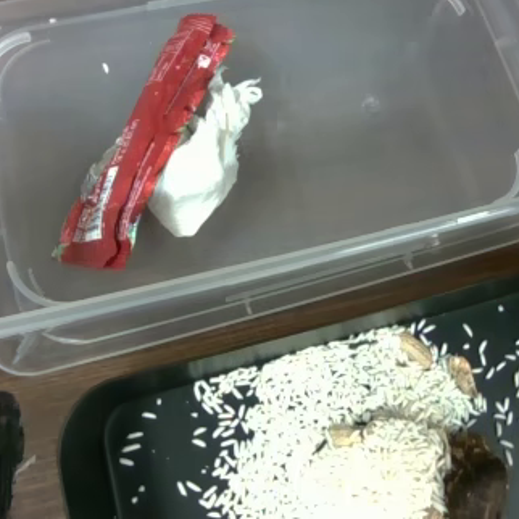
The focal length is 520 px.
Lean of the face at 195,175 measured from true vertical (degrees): 75°
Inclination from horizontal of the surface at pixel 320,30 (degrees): 0°
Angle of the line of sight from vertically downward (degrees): 13°
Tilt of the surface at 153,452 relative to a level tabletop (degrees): 2°
